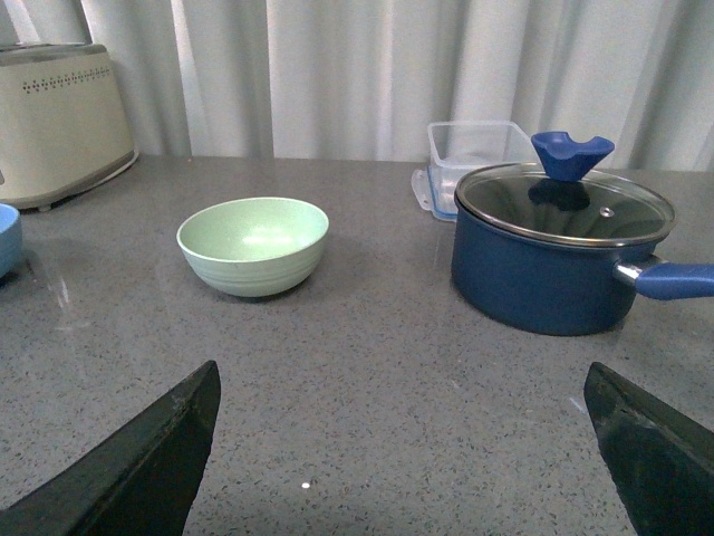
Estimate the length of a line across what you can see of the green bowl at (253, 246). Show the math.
Physical size ~ 12.2 cm
Opposite edges: (181, 247), (324, 247)
Size in pixels = 324 - 181 = 143 px
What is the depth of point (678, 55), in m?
0.68
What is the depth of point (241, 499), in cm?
23.7
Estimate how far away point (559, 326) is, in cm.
34.7
